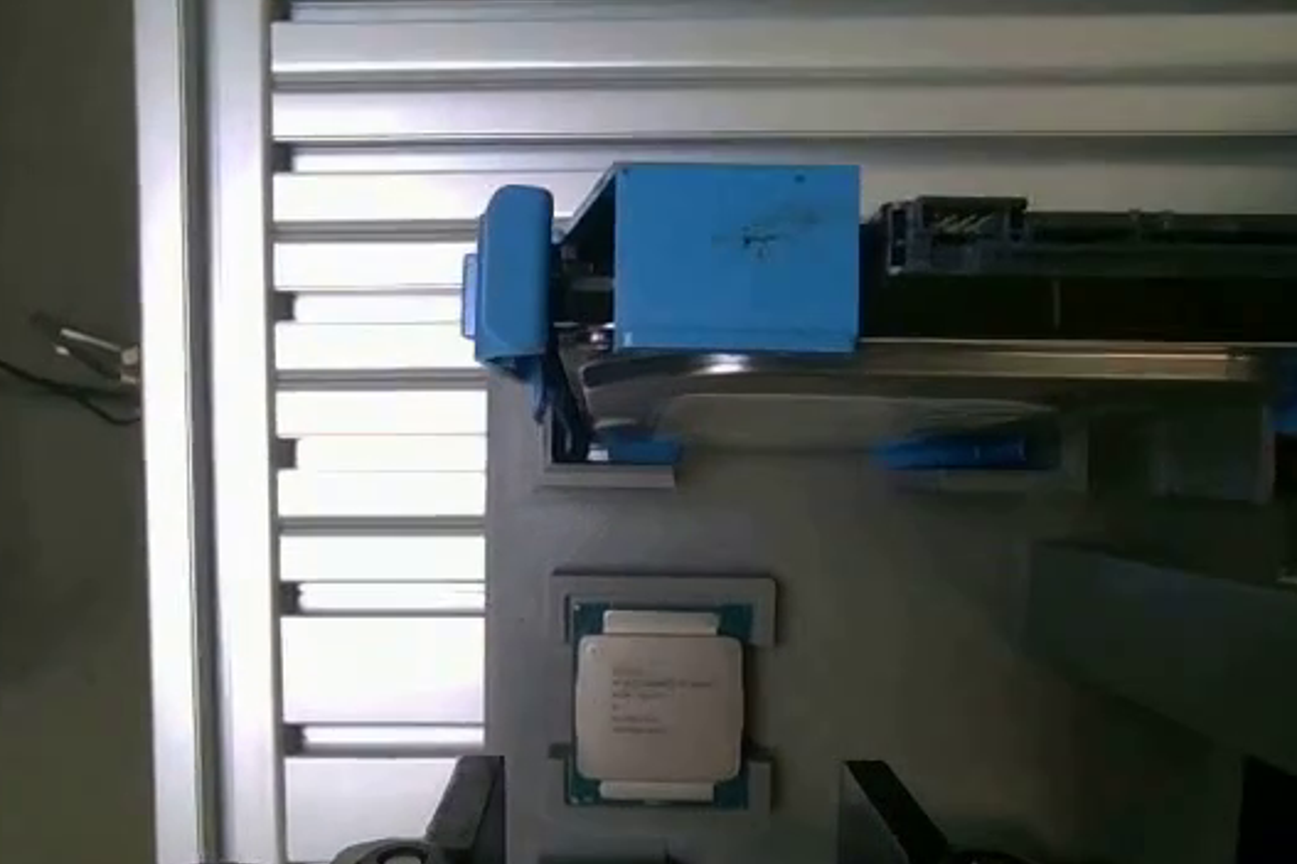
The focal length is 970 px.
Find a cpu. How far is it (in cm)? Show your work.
Pixel: (658, 705)
Opposite edges: (659, 616), (659, 801)
Size in the image = 801 - 616 = 185 px
Physical size ≈ 4.7 cm
Depth = focal length · physical size / size in the image = 970 · 4.7 / 185 = 24.6 cm
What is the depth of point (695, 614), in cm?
24.7
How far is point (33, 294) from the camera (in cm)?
106.0
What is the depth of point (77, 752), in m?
1.107
